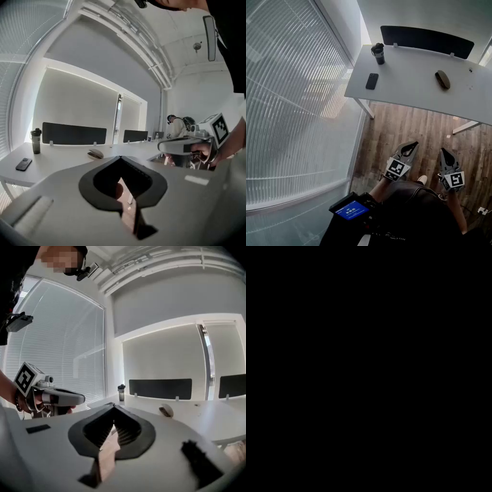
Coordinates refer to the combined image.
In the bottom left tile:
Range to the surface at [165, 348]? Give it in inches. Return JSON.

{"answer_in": 38.5}

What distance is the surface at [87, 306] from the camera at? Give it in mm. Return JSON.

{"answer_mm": 846}

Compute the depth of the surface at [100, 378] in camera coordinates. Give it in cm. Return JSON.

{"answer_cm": 99.4}

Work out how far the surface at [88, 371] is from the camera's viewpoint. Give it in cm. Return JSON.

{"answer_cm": 84.4}

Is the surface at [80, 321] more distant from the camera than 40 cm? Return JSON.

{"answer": true}

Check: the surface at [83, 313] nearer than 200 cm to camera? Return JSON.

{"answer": true}

